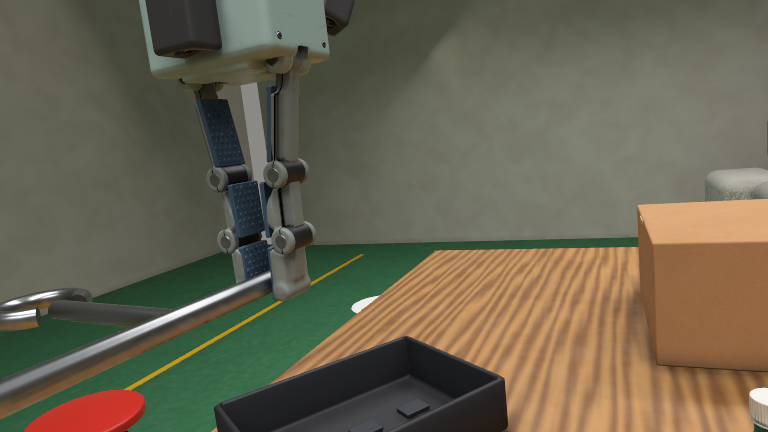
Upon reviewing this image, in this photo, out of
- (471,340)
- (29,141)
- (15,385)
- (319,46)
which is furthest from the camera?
(29,141)

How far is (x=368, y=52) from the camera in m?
5.884

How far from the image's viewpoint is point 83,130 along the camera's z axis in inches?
200.62

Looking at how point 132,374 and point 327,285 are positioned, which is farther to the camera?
point 327,285

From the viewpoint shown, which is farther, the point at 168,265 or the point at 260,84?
the point at 260,84

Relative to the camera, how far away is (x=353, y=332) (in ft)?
4.022

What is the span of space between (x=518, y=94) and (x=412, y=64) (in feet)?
3.963

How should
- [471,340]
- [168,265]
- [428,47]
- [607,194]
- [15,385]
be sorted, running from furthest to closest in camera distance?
[168,265], [428,47], [607,194], [471,340], [15,385]

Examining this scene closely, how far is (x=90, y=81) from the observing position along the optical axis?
5.189 meters

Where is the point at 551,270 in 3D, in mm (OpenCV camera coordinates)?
(503, 164, 1558)

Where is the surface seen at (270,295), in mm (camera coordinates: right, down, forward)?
(-985, 690, 4503)

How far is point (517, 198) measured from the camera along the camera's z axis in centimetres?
553.2

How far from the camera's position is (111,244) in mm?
5328

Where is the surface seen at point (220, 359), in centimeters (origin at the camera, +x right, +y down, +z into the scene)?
(-100.7, 88.3, 319.4)

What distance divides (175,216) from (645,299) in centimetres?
587.1

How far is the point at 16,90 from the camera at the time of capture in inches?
178.26

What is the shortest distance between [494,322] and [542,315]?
0.115 m

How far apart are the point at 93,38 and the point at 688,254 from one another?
587.2cm

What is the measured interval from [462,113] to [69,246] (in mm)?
4128

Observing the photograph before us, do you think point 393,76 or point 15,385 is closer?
point 15,385

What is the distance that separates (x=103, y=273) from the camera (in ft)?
17.157

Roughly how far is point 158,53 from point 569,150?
538.9 cm

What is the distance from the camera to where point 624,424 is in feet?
2.446
